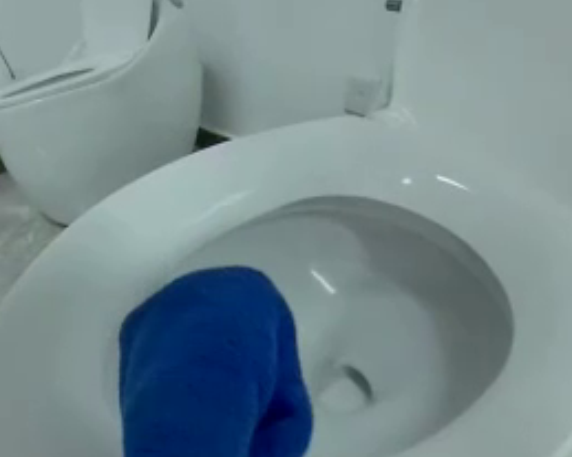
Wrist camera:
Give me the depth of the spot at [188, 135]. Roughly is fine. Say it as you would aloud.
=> Forty-one inches.
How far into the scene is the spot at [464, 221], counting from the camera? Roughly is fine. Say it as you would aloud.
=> Twelve inches.
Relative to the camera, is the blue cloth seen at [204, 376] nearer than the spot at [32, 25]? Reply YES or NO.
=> YES.
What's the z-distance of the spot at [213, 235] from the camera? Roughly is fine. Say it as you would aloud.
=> Ten inches.
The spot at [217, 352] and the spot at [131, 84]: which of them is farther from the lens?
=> The spot at [131, 84].
